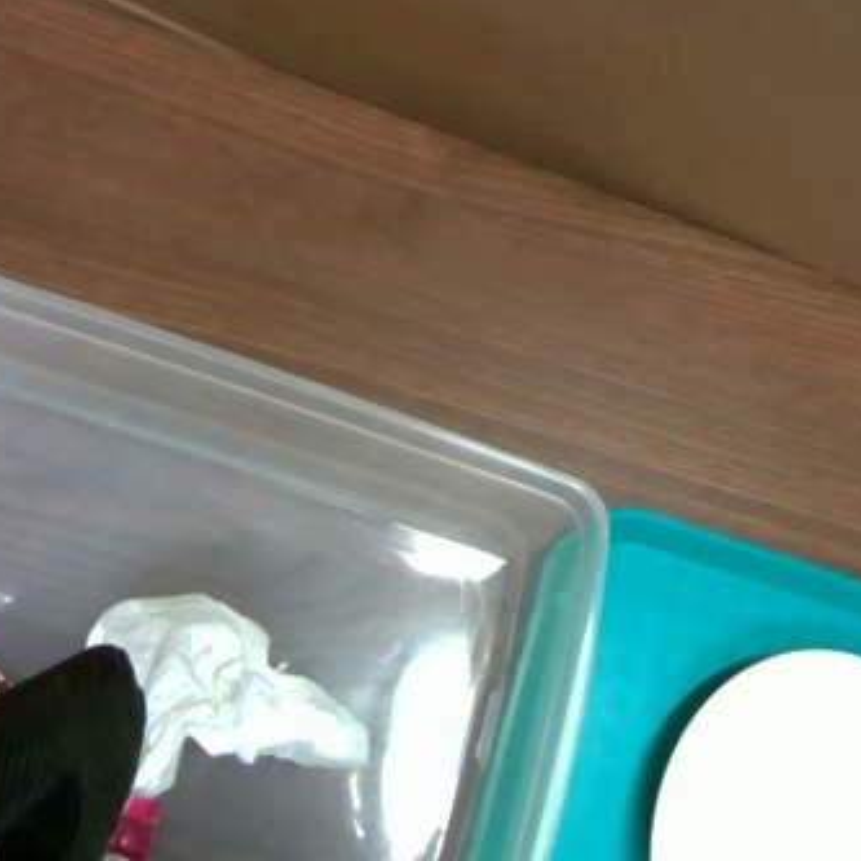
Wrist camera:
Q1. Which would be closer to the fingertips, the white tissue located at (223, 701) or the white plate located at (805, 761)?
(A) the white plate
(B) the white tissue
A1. B

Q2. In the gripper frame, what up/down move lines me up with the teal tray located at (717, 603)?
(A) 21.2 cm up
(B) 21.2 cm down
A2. B

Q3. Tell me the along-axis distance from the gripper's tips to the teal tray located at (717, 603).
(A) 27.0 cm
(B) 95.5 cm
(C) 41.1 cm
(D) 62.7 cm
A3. A

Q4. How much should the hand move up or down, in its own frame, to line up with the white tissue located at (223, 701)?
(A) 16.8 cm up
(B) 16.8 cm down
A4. B

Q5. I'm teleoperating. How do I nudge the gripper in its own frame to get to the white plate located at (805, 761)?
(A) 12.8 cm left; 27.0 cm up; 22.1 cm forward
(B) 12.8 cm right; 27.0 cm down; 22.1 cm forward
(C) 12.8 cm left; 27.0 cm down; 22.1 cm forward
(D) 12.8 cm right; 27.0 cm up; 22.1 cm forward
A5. B

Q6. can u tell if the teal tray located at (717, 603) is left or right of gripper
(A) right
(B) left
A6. A

